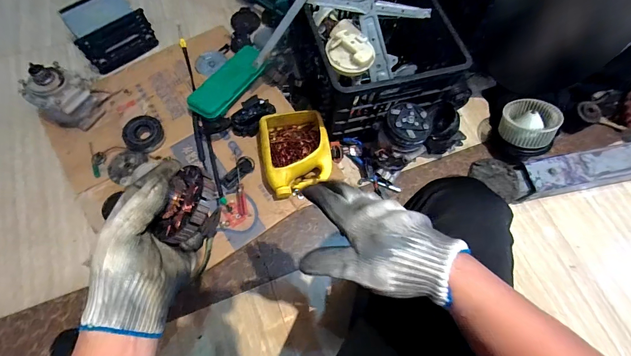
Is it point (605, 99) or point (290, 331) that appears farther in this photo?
point (605, 99)

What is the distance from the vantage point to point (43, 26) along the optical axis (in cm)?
110.1

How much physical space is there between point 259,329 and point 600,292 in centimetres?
92.7

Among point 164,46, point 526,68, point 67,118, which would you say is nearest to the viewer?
point 67,118

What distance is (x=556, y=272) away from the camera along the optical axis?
0.882 metres

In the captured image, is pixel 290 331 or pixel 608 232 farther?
pixel 608 232

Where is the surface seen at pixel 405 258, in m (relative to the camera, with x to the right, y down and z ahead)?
(0.073, 0.065, 0.259)

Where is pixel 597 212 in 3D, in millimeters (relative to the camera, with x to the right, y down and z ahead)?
(848, 104, 955)

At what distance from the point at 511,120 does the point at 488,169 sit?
20.5 centimetres

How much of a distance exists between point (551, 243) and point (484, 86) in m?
0.527

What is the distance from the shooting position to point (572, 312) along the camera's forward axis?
2.769 ft

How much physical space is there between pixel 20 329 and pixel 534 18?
156.1cm

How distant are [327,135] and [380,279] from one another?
0.640 meters

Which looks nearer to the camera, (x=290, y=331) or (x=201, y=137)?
(x=290, y=331)

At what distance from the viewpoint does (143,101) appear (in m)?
0.973

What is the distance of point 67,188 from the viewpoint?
84.1 cm

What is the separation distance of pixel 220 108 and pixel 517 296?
828mm

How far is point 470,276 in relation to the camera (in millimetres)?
258

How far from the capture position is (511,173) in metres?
0.809

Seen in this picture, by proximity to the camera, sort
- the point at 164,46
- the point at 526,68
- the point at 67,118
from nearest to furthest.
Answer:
the point at 67,118, the point at 526,68, the point at 164,46

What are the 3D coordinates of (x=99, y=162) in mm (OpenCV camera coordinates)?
(-601, -42, 881)

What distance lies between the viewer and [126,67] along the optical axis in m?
1.034

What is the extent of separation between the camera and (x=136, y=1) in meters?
1.182
